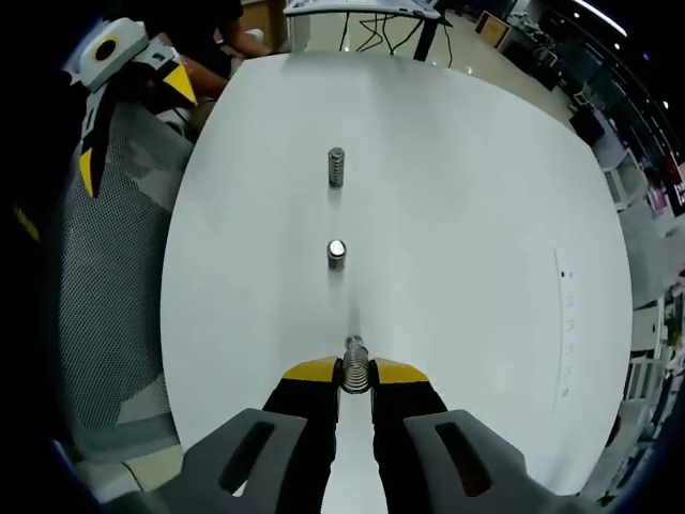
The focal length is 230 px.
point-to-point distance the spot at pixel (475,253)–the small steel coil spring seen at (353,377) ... 8.5 inches
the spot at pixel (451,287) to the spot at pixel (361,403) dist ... 6.1 inches
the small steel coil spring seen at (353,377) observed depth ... 4.0 inches
